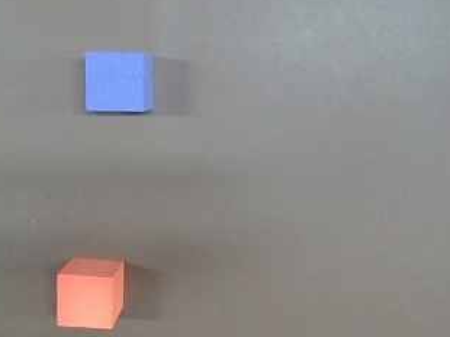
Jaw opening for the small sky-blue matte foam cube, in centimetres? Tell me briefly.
Somewhere near 6.8cm.
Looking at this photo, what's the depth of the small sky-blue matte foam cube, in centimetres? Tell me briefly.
Looks like 57.8cm.
